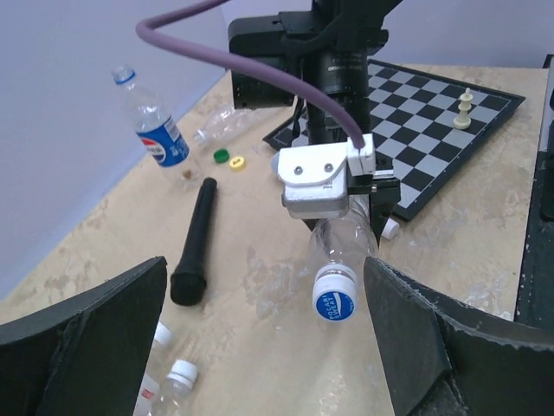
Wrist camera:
Q: A curtain is raised over the photo from its bottom edge. Which of the bottle at [149, 116] or the black microphone at [189, 283] gets covered first?
1) the black microphone
2) the bottle
A: 1) the black microphone
Q: To line up the gripper with the black microphone at [189, 283], which way, left or right, should the gripper be moved in the camera's view?
1) right
2) left
A: 2) left
